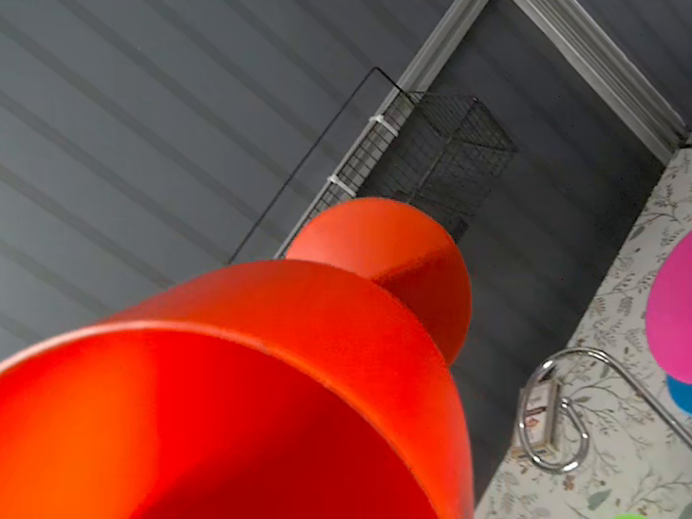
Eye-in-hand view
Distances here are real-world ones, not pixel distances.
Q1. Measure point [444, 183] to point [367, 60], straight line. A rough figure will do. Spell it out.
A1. One hundred seventy-six millimetres

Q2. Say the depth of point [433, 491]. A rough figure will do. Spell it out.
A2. Seventy-four millimetres

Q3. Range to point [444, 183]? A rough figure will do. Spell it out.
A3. Eight hundred fifteen millimetres

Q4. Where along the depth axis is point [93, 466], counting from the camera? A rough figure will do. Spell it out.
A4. One hundred twenty-eight millimetres

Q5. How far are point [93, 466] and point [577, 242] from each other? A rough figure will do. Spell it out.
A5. Eight hundred sixty-seven millimetres

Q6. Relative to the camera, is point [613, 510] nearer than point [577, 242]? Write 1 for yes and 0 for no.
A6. 1

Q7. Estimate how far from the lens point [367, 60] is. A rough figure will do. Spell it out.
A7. Seven hundred ninety-two millimetres

